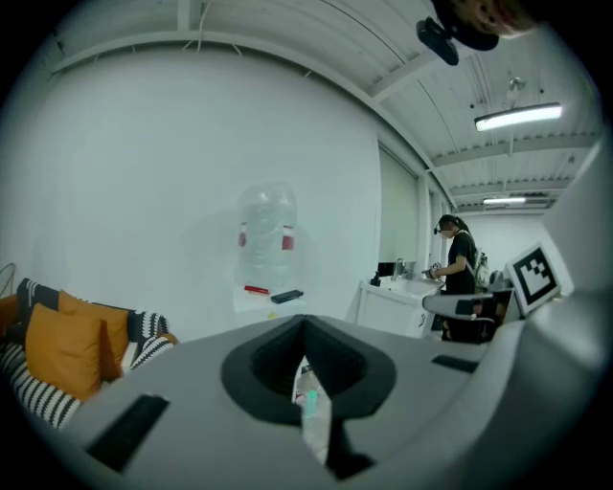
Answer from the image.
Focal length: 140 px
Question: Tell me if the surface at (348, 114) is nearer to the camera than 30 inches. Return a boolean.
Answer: False

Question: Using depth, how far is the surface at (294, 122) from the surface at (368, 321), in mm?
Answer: As the crow flies, the surface at (294, 122) to the surface at (368, 321) is 1711 millimeters.

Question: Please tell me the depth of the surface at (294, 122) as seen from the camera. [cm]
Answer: The depth of the surface at (294, 122) is 84.9 centimeters.

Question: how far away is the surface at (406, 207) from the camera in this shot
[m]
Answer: The surface at (406, 207) lies at roughly 2.095 meters from the camera.

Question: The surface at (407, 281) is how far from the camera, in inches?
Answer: The distance between the lens and the surface at (407, 281) is 53.5 inches.

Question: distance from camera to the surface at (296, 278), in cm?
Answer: The camera is separated from the surface at (296, 278) by 88.8 centimeters.

